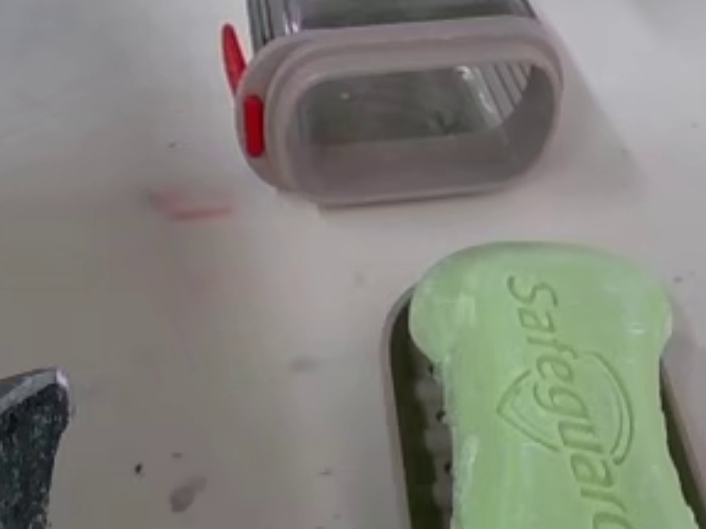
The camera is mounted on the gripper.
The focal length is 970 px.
Q1. which one closer to camera, the soap at (x=567, y=468) or point (x=146, y=43)?
A1. the soap at (x=567, y=468)

Q2. Compare the depth of point (x=586, y=136) and point (x=338, y=382). Which is farther?
A2. point (x=586, y=136)

Q3. What's the range from the camera to point (x=365, y=271)?
A3. 8.9 inches

Q4. Judging from the image, how far is the soap at (x=567, y=468) from point (x=338, y=382)?
A4. 2.4 inches

Q5. Would you say point (x=567, y=237) is behind point (x=557, y=476), depth-wise, from the camera's view? Yes or no?
A5. yes

